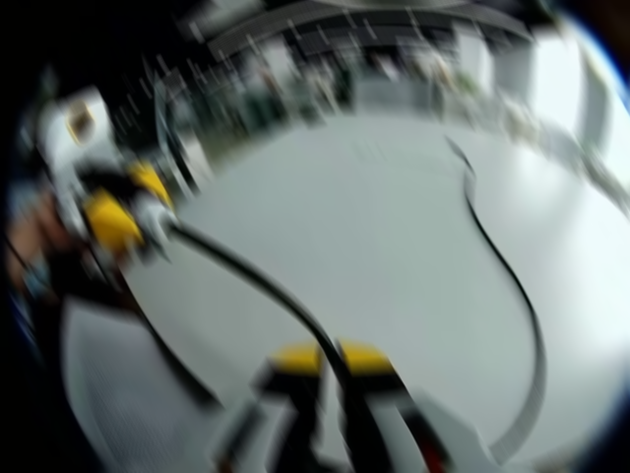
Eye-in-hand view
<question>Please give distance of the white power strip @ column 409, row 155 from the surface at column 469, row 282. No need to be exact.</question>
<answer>Estimated: 38 cm.</answer>
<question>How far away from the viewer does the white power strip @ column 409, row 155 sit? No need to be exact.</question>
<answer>47 cm from the camera.</answer>
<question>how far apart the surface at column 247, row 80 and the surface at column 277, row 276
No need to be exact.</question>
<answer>I get 343 cm.</answer>
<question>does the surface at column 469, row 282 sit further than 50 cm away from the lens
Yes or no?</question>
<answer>no</answer>
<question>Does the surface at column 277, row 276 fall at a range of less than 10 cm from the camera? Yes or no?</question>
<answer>no</answer>
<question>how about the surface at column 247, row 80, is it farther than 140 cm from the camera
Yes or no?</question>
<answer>yes</answer>
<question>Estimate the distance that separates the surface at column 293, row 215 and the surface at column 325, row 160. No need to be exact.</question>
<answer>Just about 23 cm.</answer>
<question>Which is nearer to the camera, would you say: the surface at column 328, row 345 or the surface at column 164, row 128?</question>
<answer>The nearer one is the surface at column 328, row 345.</answer>
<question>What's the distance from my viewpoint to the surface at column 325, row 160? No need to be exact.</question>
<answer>It's roughly 50 cm from the lens.</answer>
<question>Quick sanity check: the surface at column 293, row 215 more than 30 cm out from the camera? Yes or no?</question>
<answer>yes</answer>
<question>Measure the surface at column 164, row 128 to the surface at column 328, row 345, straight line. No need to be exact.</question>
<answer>Straight line: 76 cm.</answer>
